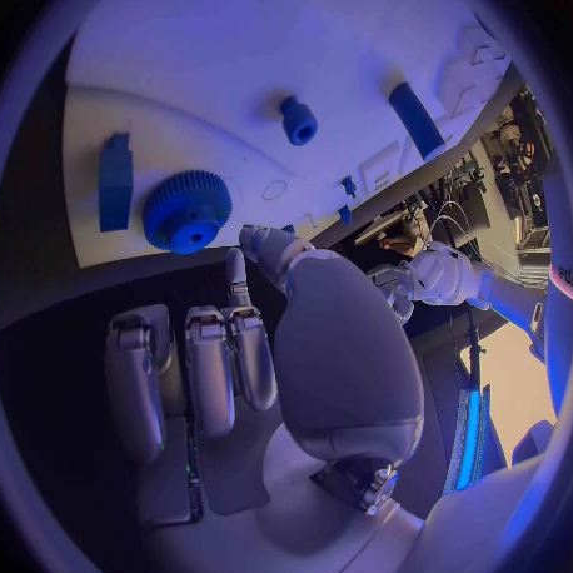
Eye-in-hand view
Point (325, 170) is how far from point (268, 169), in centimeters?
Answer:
about 6.4 cm
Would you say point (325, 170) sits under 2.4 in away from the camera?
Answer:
no
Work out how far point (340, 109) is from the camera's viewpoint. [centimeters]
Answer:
about 7.9 cm
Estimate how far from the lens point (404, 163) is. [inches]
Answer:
about 7.2 in
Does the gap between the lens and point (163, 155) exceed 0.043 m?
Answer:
yes
